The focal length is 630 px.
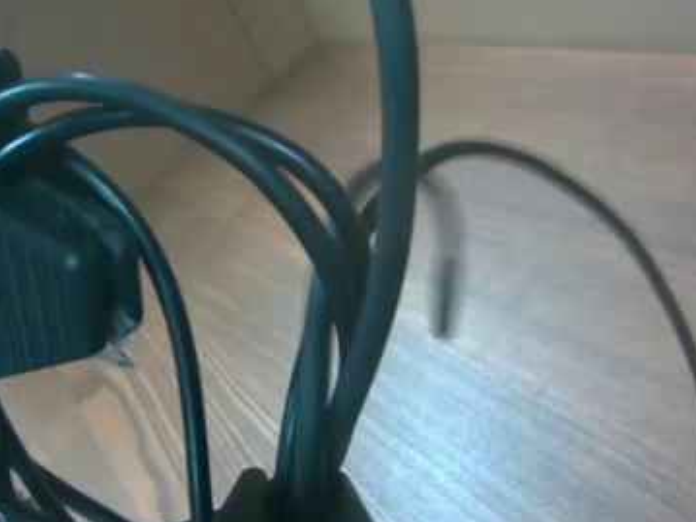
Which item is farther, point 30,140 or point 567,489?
point 567,489

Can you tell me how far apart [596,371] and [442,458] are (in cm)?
11.9

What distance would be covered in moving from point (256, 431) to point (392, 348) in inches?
5.31

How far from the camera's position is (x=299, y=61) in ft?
3.46

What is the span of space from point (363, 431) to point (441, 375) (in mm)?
73

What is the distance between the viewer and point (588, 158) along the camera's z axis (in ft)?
1.94

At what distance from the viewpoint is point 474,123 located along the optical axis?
70.6cm

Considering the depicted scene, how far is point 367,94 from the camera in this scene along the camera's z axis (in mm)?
865

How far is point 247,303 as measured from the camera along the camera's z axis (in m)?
0.66

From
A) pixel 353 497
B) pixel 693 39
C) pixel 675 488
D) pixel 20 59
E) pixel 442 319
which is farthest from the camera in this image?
pixel 20 59

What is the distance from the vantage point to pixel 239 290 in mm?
678

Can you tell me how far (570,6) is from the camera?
0.70m

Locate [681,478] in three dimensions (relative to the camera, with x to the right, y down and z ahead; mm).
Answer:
(189, 124, 369)

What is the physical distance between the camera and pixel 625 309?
46.2 cm

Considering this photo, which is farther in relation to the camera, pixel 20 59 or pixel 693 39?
pixel 20 59

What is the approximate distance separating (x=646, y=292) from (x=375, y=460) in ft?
0.75

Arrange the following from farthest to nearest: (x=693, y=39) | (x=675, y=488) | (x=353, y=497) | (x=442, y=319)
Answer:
(x=693, y=39)
(x=442, y=319)
(x=675, y=488)
(x=353, y=497)

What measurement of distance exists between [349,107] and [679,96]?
1.316 feet

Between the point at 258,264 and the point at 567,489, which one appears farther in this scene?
the point at 258,264

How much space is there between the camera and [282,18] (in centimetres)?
102.7

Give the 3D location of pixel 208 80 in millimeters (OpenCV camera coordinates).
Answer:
(-222, -286, 987)

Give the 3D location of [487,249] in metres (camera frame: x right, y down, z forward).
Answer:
(0.121, -0.010, 0.563)

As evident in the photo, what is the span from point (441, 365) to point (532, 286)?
0.319ft
